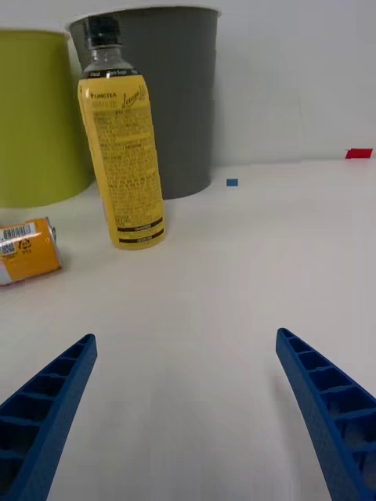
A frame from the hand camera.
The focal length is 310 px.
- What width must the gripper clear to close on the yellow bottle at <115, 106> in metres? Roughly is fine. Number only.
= 0.06
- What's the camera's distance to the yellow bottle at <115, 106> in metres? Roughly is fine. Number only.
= 0.26
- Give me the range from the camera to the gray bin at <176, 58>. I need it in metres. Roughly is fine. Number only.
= 0.36
